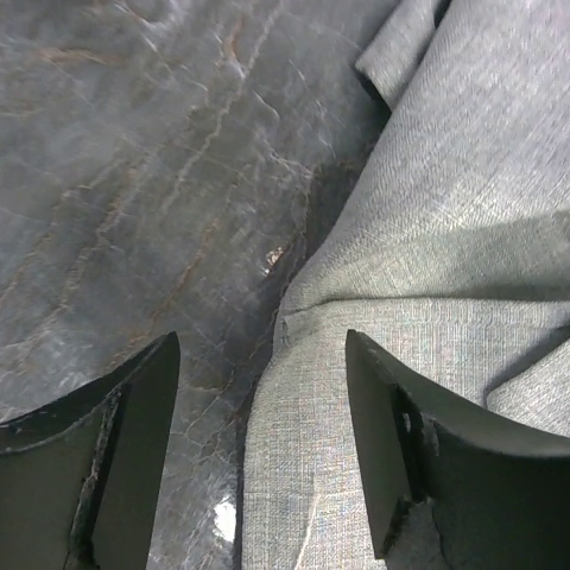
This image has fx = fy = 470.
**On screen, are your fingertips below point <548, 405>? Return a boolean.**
False.

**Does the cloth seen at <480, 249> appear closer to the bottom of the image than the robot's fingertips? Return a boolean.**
False.

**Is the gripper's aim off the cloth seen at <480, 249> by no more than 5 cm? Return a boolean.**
false

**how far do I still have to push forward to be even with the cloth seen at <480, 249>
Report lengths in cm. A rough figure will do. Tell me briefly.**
5 cm forward.

